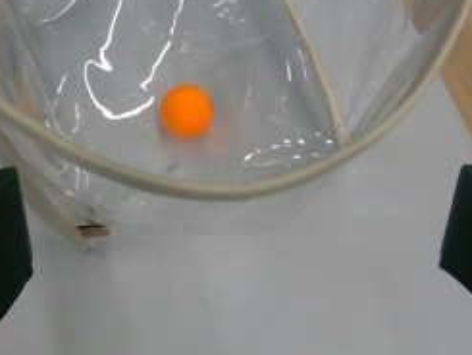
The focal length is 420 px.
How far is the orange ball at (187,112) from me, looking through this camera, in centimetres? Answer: 32 centimetres
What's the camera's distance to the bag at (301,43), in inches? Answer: 14 inches
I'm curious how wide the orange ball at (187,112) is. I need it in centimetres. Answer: 4 centimetres
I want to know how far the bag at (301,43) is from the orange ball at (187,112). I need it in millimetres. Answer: 125 millimetres
